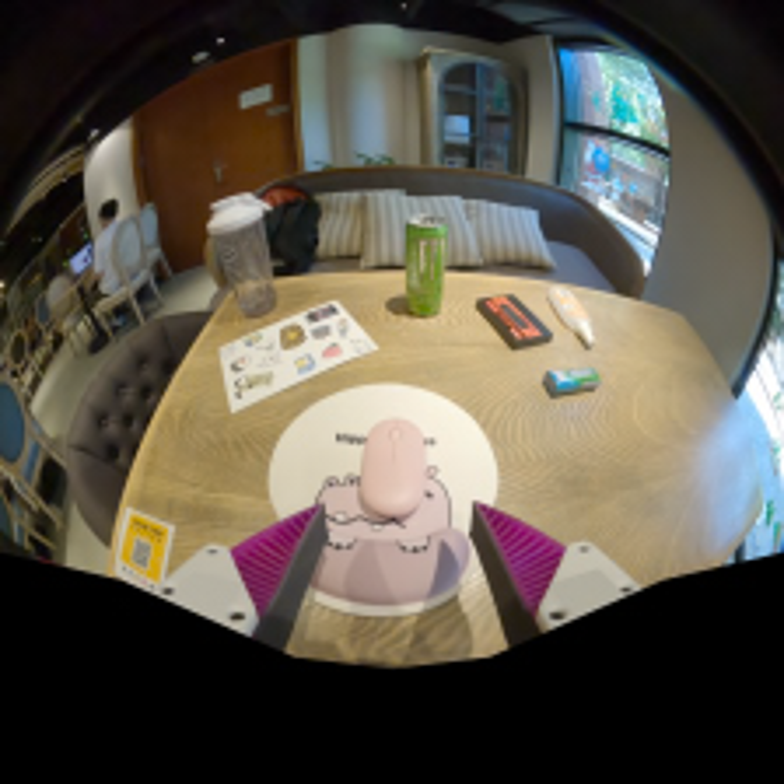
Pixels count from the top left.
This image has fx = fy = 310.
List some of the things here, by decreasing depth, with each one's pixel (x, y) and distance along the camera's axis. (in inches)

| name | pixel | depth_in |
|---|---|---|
| striped pillow | [341, 229] | 45.2 |
| black backpack | [292, 229] | 42.8 |
| striped pillow | [502, 232] | 41.0 |
| striped pillow | [383, 239] | 40.7 |
| black and red box | [509, 316] | 17.2 |
| white sticker sheet | [281, 355] | 16.4 |
| green soda can | [425, 236] | 14.4 |
| clear plastic shaker bottle | [236, 229] | 14.0 |
| small blue green battery | [579, 379] | 13.5 |
| round white hippo mat | [327, 439] | 12.6 |
| pink computer mouse | [393, 474] | 10.7 |

